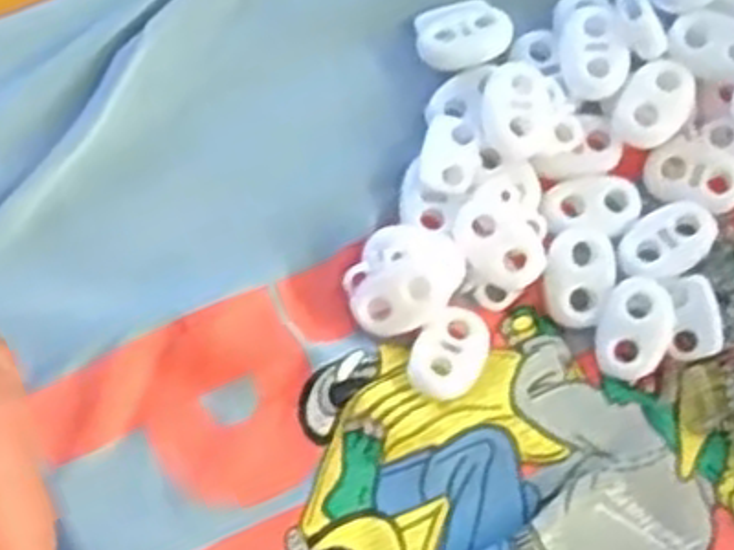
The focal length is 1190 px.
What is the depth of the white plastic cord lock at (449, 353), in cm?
25.9
